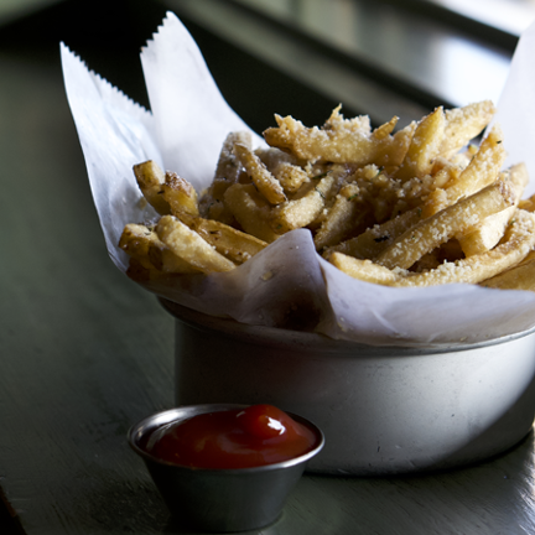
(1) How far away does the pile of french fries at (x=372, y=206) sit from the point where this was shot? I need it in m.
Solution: Approximately 0.400 m.
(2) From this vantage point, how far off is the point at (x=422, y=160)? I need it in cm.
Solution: Roughly 39.9 cm.
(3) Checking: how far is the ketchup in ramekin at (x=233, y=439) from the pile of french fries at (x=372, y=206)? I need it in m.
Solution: About 0.092 m.
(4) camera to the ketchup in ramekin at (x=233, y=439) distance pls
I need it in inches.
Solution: 14.1 in, roughly.
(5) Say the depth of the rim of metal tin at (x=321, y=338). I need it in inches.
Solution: About 14.6 in.
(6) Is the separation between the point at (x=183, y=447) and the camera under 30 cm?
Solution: nope
